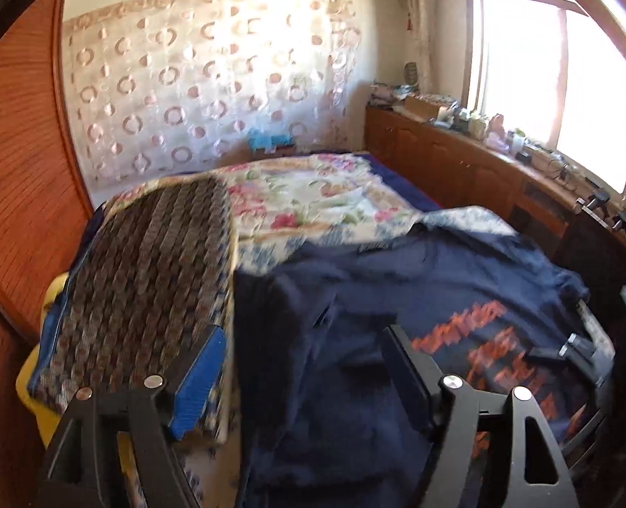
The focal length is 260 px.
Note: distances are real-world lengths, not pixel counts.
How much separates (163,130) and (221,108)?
0.436 metres

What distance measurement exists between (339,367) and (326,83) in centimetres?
200.6

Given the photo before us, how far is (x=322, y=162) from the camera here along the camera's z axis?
1323mm

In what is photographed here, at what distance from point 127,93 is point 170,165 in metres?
0.662

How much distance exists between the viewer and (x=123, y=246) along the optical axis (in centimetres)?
22.4

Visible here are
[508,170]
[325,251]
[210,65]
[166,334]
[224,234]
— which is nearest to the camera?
[166,334]

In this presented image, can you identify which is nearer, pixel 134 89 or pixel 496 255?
pixel 496 255

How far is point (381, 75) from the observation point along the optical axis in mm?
1758

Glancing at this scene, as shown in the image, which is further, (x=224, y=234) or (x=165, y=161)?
(x=165, y=161)

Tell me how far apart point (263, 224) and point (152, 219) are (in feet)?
1.929

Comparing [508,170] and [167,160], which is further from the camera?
[167,160]

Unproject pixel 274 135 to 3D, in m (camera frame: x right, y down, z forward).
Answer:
(-0.274, -0.879, 1.803)

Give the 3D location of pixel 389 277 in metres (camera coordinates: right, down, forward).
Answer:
(0.093, 0.028, 0.309)

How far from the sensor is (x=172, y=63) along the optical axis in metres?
1.211

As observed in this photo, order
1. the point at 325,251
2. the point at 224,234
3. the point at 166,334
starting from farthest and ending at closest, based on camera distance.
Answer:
the point at 325,251 → the point at 224,234 → the point at 166,334

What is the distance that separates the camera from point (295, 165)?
127.4 centimetres

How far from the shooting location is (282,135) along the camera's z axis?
1.802m

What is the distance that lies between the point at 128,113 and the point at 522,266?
6.845 feet

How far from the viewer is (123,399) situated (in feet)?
0.192

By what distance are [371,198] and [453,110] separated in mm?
1123

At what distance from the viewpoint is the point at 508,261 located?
0.344 m

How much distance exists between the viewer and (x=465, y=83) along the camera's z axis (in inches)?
52.35

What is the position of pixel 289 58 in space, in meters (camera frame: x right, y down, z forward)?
(-0.146, -1.382, 1.482)
